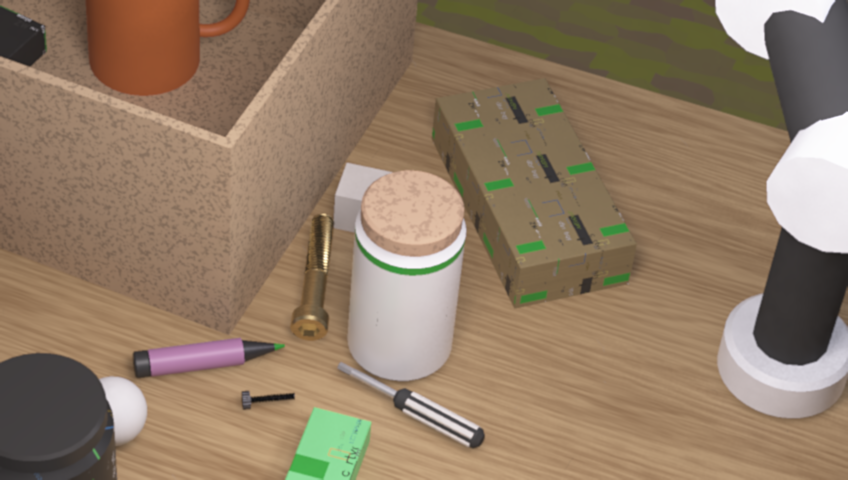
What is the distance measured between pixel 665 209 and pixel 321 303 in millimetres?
267

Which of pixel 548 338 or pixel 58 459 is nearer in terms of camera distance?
pixel 58 459

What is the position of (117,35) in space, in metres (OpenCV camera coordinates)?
(-0.215, -0.144, 1.501)

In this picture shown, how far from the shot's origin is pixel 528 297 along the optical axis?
142.3 centimetres

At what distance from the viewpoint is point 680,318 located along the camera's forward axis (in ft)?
4.699

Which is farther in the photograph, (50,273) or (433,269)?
(50,273)

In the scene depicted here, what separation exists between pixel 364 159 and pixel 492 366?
0.673ft

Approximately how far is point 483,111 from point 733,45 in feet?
5.026

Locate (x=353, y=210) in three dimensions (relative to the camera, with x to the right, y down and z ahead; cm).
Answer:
(-4.8, -2.0, 145.0)

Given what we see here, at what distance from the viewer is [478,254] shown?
1459 mm

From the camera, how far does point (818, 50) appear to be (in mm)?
1158

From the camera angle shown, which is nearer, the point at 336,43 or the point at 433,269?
the point at 433,269

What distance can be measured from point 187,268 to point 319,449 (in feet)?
0.496

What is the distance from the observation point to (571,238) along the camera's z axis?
1.418m

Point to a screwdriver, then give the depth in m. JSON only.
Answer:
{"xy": [425, 411], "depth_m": 1.344}

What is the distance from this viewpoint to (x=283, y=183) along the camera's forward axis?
4.568 ft

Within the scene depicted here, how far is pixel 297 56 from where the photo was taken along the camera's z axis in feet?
4.366

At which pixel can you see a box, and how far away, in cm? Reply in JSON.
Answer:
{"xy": [532, 193], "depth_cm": 144.5}

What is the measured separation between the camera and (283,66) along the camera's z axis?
1324mm
